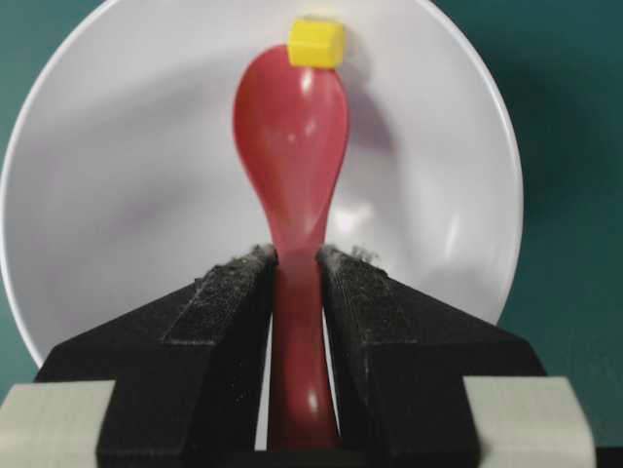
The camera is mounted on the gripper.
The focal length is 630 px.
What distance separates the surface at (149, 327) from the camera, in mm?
101 millimetres
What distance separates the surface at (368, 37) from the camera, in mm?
193 millimetres
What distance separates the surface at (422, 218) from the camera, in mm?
208 millimetres
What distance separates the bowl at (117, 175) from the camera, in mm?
221 millimetres
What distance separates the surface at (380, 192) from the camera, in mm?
221 millimetres
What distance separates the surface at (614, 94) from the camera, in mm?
223 millimetres
